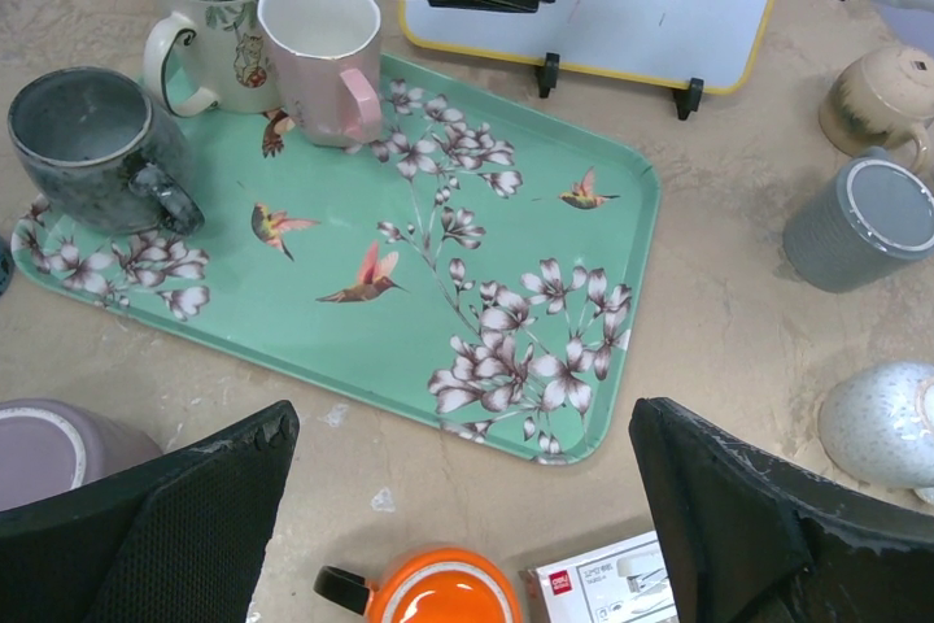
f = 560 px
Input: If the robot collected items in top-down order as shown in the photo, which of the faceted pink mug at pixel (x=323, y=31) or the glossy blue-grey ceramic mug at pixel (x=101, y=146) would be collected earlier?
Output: The faceted pink mug
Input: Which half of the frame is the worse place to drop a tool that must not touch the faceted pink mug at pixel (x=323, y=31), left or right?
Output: Left
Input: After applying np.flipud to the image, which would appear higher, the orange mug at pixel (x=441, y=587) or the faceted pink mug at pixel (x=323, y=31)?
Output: The orange mug
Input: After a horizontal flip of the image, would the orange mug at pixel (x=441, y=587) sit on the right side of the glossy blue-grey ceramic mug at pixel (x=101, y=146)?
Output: No
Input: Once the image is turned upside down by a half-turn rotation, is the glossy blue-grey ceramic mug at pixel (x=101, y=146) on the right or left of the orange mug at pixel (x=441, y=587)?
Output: Right
